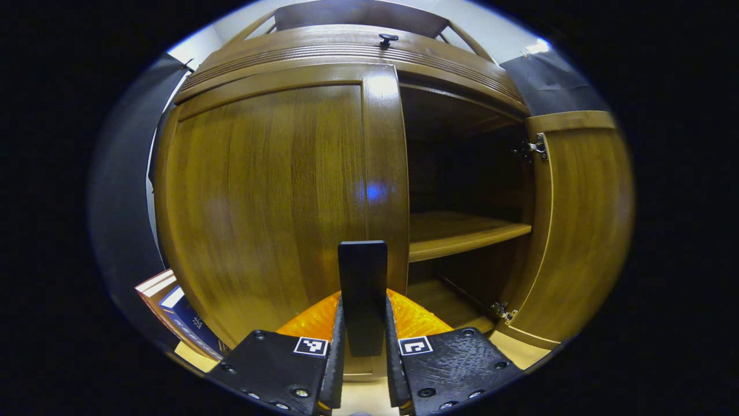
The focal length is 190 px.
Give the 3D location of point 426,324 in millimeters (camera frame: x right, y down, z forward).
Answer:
(32, 68, 76)

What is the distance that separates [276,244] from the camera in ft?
0.424

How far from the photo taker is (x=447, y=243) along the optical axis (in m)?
0.189

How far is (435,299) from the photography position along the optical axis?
17.03 inches

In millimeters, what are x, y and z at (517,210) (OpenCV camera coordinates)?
(266, 1, 246)

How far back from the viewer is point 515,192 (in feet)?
0.810

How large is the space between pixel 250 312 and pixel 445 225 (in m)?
0.303

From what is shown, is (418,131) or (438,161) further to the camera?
(438,161)

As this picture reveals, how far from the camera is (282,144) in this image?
119mm

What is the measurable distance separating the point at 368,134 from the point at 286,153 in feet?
0.203

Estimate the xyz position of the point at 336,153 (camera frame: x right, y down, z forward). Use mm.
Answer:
(-21, -45, 125)

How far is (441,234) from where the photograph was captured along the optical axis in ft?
0.749

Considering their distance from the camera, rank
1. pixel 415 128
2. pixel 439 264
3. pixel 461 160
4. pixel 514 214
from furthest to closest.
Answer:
pixel 439 264
pixel 461 160
pixel 415 128
pixel 514 214

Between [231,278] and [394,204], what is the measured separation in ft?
0.533

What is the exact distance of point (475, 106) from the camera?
18.1cm

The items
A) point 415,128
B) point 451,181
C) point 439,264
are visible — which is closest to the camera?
point 415,128

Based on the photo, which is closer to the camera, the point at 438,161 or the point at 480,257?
the point at 480,257

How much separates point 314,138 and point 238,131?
0.225 feet

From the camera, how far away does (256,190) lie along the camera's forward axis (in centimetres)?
12.1

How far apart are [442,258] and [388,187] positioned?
48.3cm

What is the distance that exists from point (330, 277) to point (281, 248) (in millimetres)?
47

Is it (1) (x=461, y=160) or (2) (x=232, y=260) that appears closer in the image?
(2) (x=232, y=260)

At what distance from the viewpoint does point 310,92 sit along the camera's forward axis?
0.114m
